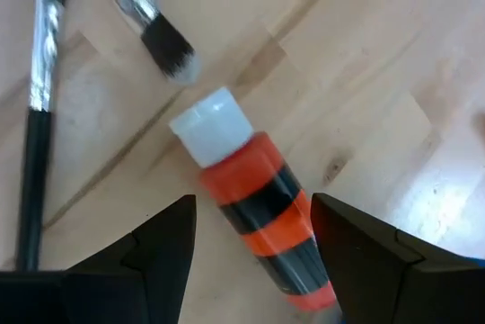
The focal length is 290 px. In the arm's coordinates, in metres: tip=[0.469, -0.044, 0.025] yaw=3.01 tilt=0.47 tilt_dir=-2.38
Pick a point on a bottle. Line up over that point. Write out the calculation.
Bottle: pixel (249, 181)
Spot straight below the gripper: (261, 209)
Gap right in the picture ≈ -0.006 m
Gap up in the picture ≈ 0.011 m
Picture right, in the arm's axes = (cos(yaw), sin(yaw)) = (cos(3.01), sin(3.01)) = (-0.991, 0.131)
Picture up, in the arm's axes = (-sin(yaw), cos(yaw)) = (-0.131, -0.991)
Move = gap right × picture right + gap up × picture up = -0.006 × (-0.991, 0.131) + 0.011 × (-0.131, -0.991) = (0.005, -0.012) m
Target = tip + move = (0.469, -0.044) + (0.005, -0.012) = (0.474, -0.056) m
Distance to move = √(0.005² + (-0.012)²) = 0.013 m
Lined up before moving (within 0.02 m)? 0.013 < 0.02, so yes
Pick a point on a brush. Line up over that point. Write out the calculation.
Brush: pixel (171, 50)
Spot straight below the gripper: (261, 209)
Gap right in the picture ≈ -0.031 m
Gap up in the picture ≈ 0.060 m
Picture right, in the arm's axes = (cos(yaw), sin(yaw)) = (cos(3.01), sin(3.01)) = (-0.991, 0.131)
Picture up, in the arm's axes = (-sin(yaw), cos(yaw)) = (-0.131, -0.991)
Move = gap right × picture right + gap up × picture up = -0.031 × (-0.991, 0.131) + 0.060 × (-0.131, -0.991) = (0.023, -0.064) m
Target = tip + move = (0.469, -0.044) + (0.023, -0.064) = (0.492, -0.108) m
Distance to move = √(0.023² + (-0.064)²) = 0.068 m
Lined up before moving (within 0.02 m)? 0.068 ≥ 0.02, so no
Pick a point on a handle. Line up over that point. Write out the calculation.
Handle: pixel (39, 118)
Spot straight below the gripper: (261, 209)
Gap right in the picture ≈ -0.078 m
Gap up in the picture ≈ 0.034 m
Picture right, in the arm's axes = (cos(yaw), sin(yaw)) = (cos(3.01), sin(3.01)) = (-0.991, 0.131)
Picture up, in the arm's axes = (-sin(yaw), cos(yaw)) = (-0.131, -0.991)
Move = gap right × picture right + gap up × picture up = -0.078 × (-0.991, 0.131) + 0.034 × (-0.131, -0.991) = (0.073, -0.044) m
Target = tip + move = (0.469, -0.044) + (0.073, -0.044) = (0.542, -0.088) m
Distance to move = √(0.073² + (-0.044)²) = 0.085 m
Lined up before moving (within 0.02 m)? 0.085 ≥ 0.02, so no
